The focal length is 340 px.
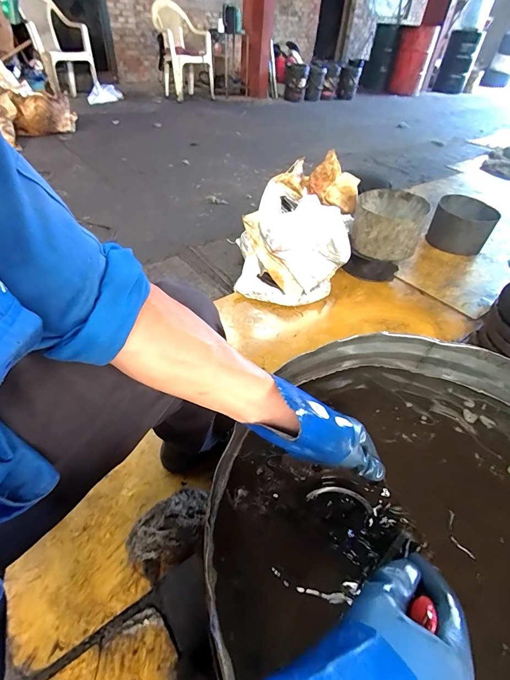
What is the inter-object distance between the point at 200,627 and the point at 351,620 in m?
0.485

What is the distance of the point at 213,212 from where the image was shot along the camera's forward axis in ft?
6.232

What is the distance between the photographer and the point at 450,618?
0.793ft

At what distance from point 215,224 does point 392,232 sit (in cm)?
92.6

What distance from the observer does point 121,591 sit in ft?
2.094

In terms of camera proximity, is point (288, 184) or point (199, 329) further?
point (288, 184)

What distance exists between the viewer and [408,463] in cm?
48.3

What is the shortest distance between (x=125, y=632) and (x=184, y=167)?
7.983 ft

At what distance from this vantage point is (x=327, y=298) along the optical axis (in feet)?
4.436

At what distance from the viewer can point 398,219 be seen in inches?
50.23

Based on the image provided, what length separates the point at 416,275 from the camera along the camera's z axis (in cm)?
146.0

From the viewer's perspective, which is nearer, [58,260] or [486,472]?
[58,260]

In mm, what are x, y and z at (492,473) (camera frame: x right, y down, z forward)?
(335, 188, 474)

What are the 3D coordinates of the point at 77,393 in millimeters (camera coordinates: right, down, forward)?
(-203, 61, 384)

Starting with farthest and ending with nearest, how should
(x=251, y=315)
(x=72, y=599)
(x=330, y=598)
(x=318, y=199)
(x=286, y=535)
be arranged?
(x=318, y=199) → (x=251, y=315) → (x=72, y=599) → (x=286, y=535) → (x=330, y=598)

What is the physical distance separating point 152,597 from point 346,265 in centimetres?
135.2

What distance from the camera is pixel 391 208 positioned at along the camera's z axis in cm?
151.1

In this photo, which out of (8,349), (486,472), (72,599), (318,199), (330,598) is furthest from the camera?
(318,199)

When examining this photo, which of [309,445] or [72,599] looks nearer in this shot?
[309,445]

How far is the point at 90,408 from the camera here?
0.401 m

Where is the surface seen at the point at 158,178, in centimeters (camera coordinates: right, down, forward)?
(-63.0, -105.9, 220.2)

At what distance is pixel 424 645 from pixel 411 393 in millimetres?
427

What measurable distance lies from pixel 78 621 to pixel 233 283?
112.1 centimetres
